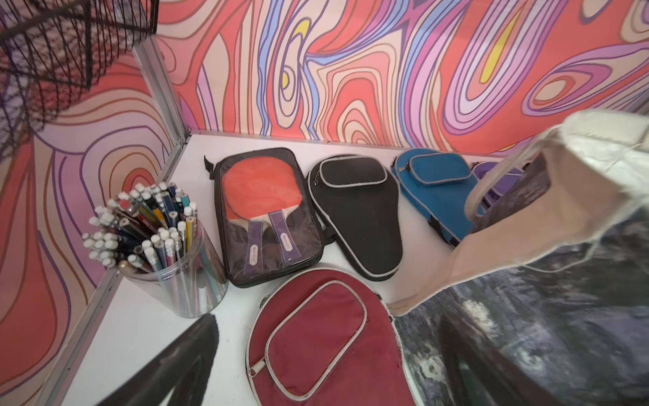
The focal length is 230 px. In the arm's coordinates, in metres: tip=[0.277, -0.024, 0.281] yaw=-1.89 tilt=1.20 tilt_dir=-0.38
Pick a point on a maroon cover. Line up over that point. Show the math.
Maroon cover: pixel (328, 323)
Where the gripper would land: (296, 384)
Gap right in the picture ≈ 0.037 m
Gap up in the picture ≈ 0.062 m
Picture right, in the arm's axes = (cos(yaw), sin(yaw)) = (cos(-1.89), sin(-1.89)) = (-0.314, -0.949)
Picture up, in the arm's axes = (-sin(yaw), cos(yaw)) = (0.949, -0.314)
Move = gap right × picture right + gap up × picture up = 0.037 × (-0.314, -0.949) + 0.062 × (0.949, -0.314) = (0.047, -0.055) m
Goal = tip + move = (0.277, -0.024) + (0.047, -0.055) = (0.324, -0.079) m
Length of the move = √(0.047² + (-0.055)²) = 0.072 m
Lined up before moving (within 0.02 m)? 0.072 ≥ 0.02, so no
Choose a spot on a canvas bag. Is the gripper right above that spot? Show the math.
Canvas bag: pixel (591, 161)
Where the gripper would land: (296, 384)
Gap right in the picture ≈ 0.196 m
Gap up in the picture ≈ 0.106 m
Picture right, in the arm's axes = (cos(yaw), sin(yaw)) = (cos(-1.89), sin(-1.89)) = (-0.314, -0.949)
Picture up, in the arm's axes = (-sin(yaw), cos(yaw)) = (0.949, -0.314)
Move = gap right × picture right + gap up × picture up = 0.196 × (-0.314, -0.949) + 0.106 × (0.949, -0.314) = (0.039, -0.219) m
Goal = tip + move = (0.277, -0.024) + (0.039, -0.219) = (0.316, -0.243) m
Length of the move = √(0.039² + (-0.219)²) = 0.222 m
Lined up (within 0.02 m)? 0.222 ≥ 0.02, so no
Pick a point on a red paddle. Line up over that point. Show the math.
Red paddle: pixel (260, 183)
Where the gripper would land: (296, 384)
Gap right in the picture ≈ -0.100 m
Gap up in the picture ≈ 0.305 m
Picture right, in the arm's axes = (cos(yaw), sin(yaw)) = (cos(-1.89), sin(-1.89)) = (-0.314, -0.949)
Picture up, in the arm's axes = (-sin(yaw), cos(yaw)) = (0.949, -0.314)
Move = gap right × picture right + gap up × picture up = -0.100 × (-0.314, -0.949) + 0.305 × (0.949, -0.314) = (0.321, -0.001) m
Goal = tip + move = (0.277, -0.024) + (0.321, -0.001) = (0.598, -0.025) m
Length of the move = √(0.321² + (-0.001)²) = 0.321 m
Lined up before moving (within 0.02 m)? 0.321 ≥ 0.02, so no
